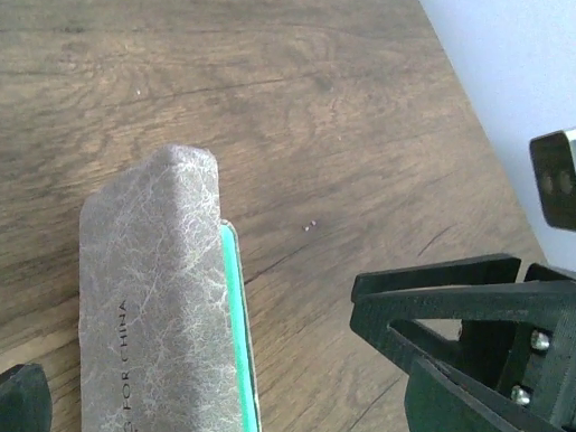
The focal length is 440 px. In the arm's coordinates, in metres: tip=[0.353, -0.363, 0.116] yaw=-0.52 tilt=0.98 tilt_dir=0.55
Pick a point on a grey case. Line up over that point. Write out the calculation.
Grey case: at (162, 429)
Going straight down, the gripper lands at: (170, 392)
Error right in the image ~ 0.001 m
Error up in the image ~ -0.010 m
Image right, in the arm's axes = (cos(yaw), sin(yaw)) = (cos(-0.52), sin(-0.52)) = (0.868, -0.497)
Image up, in the arm's axes = (-sin(yaw), cos(yaw)) = (0.497, 0.868)
Move = error right * image right + error up * image up = 0.001 * (0.868, -0.497) + (-0.010) * (0.497, 0.868) = (-0.004, -0.009) m
Goal = tip + move = (0.353, -0.363) + (-0.004, -0.009) = (0.349, -0.372) m
Length of the move = sqrt((-0.004)**2 + (-0.009)**2) = 0.010 m
Lined up already (within 0.02 m)? 0.010 < 0.02, so yes
